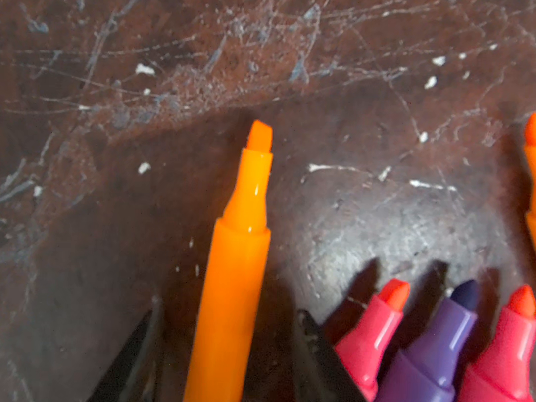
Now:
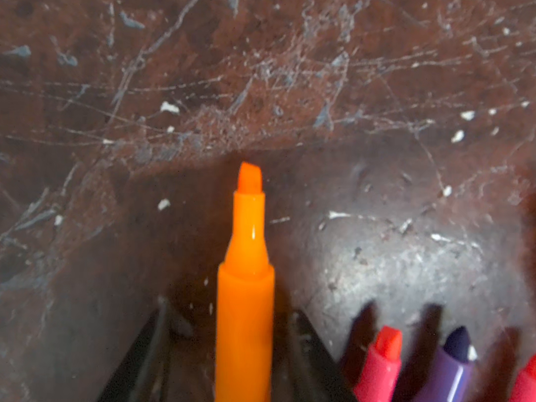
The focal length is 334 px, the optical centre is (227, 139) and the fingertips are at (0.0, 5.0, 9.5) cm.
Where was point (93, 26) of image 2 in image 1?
out of view
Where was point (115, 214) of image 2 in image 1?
[95, 181]
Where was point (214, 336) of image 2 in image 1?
[202, 298]
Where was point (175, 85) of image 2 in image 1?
[149, 47]
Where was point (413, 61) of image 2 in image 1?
[383, 10]
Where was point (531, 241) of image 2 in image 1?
[506, 181]
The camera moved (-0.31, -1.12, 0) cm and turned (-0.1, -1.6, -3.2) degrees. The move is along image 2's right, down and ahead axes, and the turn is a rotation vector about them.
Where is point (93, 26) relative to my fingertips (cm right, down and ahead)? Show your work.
In image 1: out of view, so can't triangulate
Depth: about 9.2 cm
Right of the camera: about -3.7 cm
Down from the camera: about -2.9 cm
Offset = (right, down, depth) - fingertips = (-3.7, -2.9, 9.2) - (0.0, 5.0, 9.5) = (-3.7, -7.9, -0.3) cm
Between the fingers? no
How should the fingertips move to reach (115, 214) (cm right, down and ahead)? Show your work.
In image 1: (95, 181)
Lens distortion: small
Without the rotation = (95, 181) rotated by (0.1, 1.6, 3.2) degrees = (104, 173)
Shift in y = 173 - 214 = -41 px
Pixels from centre = 173 - 139 = 34 px
Depth = (focal length * move down - pixels from centre * move ahead) / shift = (334 * (-1.12) - 34 * 0) / (-41) = (-374.08 - 0) / (-41) = -374.08 / (-41) = 9.1 cm
Right of the camera: about -3.1 cm
Down from the camera: about 1.9 cm
Offset = (right, down, depth) - fingertips = (-3.1, 1.9, 9.1) - (0.0, 5.0, 9.5) = (-3.1, -3.1, -0.4) cm
Between the fingers? no
